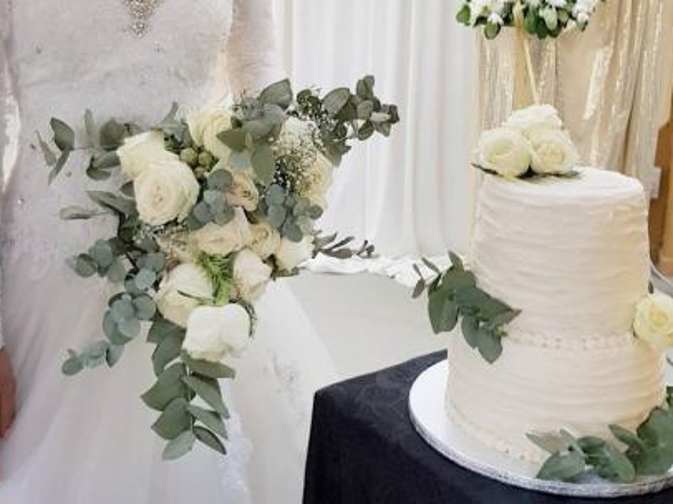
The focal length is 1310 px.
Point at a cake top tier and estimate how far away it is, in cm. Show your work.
Position in the image: (564, 252)
Edge pixels: (478, 218), (647, 285)
Size in pixels = √((647 − 478)² + (285 − 218)²) = 182 px
Physical size ≈ 18.5 cm
Depth = focal length × physical size / size in pixels = 1310 × 18.5 / 182 = 133.2 cm
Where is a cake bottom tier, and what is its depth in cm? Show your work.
Position in the image: (552, 390)
Edge pixels: (446, 400), (663, 378)
Size in pixels = √((663 − 446)² + (400 − 378)²) = 218 px
Physical size ≈ 22.6 cm
Depth = focal length × physical size / size in pixels = 1310 × 22.6 / 218 = 135.8 cm
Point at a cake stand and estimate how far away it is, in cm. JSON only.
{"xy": [509, 466], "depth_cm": 135.8}
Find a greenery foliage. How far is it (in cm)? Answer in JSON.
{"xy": [635, 445], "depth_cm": 133.9}
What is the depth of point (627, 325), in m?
1.347
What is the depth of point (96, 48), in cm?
152.9
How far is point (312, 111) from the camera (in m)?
1.367
